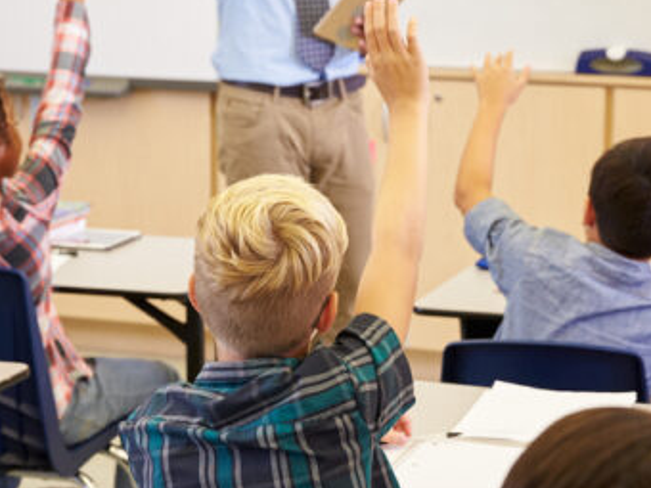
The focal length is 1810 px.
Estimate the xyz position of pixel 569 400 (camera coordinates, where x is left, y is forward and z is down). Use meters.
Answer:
(-0.37, 2.74, 0.24)

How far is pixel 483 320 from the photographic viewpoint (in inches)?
150

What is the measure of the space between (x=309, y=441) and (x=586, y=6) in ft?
12.6

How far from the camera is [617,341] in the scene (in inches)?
125

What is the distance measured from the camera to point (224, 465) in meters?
1.98

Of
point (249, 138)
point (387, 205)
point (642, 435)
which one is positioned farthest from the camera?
point (249, 138)

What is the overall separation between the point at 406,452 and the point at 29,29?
3.99 m

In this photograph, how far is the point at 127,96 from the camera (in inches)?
241

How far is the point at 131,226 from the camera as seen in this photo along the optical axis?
20.2 ft

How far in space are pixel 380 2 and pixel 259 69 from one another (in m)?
2.76

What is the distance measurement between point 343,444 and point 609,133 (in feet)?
12.2

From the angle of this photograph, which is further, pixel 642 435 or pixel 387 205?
pixel 387 205

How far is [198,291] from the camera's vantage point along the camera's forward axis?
205 cm

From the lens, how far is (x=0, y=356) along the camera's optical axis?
11.3 feet

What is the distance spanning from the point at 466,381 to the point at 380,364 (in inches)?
41.5

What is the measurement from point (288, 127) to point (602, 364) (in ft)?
7.40

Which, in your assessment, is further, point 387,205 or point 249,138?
point 249,138

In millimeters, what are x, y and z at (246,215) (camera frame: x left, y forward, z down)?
(89, 2031, -32)

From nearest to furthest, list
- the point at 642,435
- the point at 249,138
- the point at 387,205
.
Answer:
the point at 642,435, the point at 387,205, the point at 249,138

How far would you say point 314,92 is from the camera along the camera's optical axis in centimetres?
506

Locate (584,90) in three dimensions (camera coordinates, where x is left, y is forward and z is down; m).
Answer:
(-0.79, 5.55, -0.47)

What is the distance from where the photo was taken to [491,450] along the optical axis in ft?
8.41
